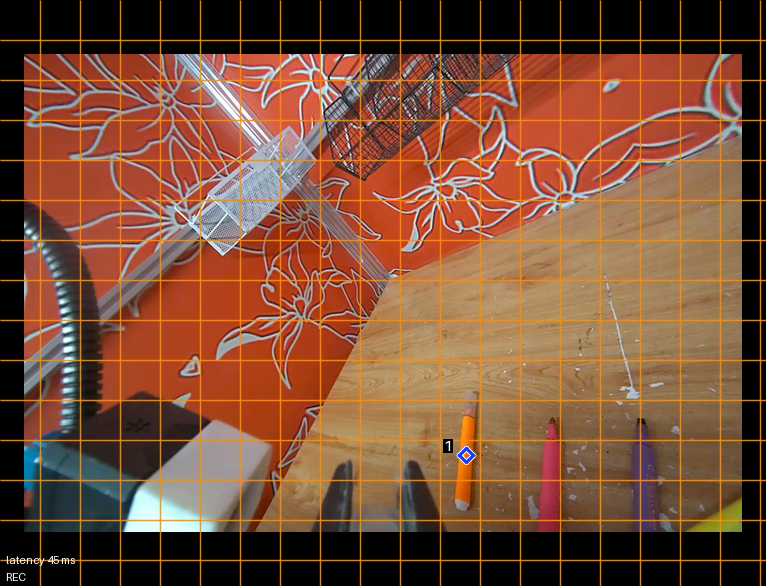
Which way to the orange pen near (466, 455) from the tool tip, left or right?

Right.

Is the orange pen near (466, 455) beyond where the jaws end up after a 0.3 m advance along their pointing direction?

No.

